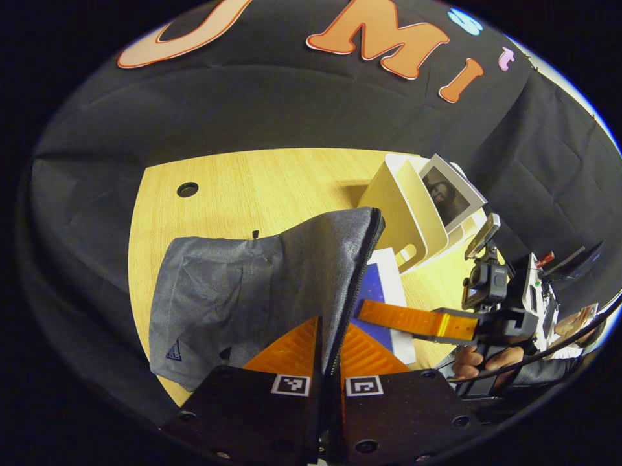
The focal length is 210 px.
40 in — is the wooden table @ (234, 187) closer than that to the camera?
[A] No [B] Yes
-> [B] Yes
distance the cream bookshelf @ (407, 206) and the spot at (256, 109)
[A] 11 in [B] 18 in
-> [B] 18 in
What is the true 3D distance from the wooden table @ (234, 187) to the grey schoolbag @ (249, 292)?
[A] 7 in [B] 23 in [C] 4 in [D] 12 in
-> [D] 12 in
